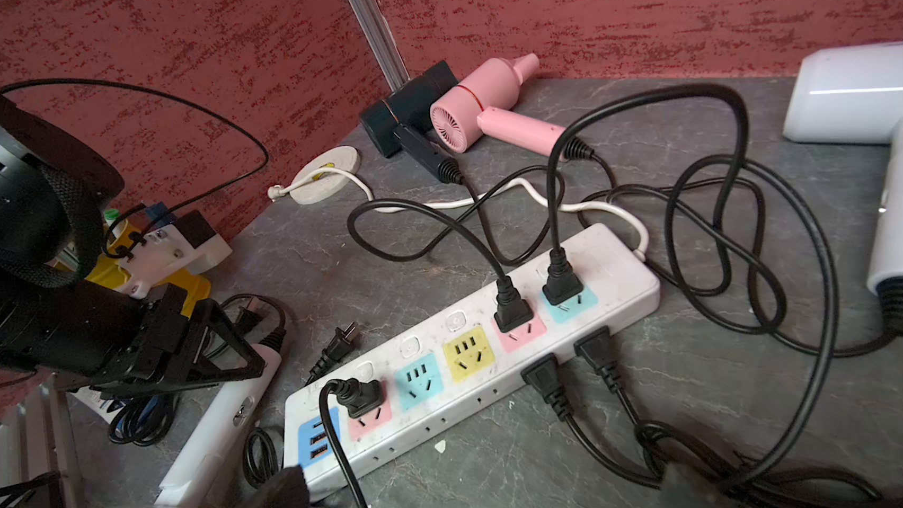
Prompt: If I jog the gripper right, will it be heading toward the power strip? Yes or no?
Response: No

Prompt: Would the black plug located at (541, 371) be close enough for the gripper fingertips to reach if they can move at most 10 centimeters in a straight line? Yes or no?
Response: No

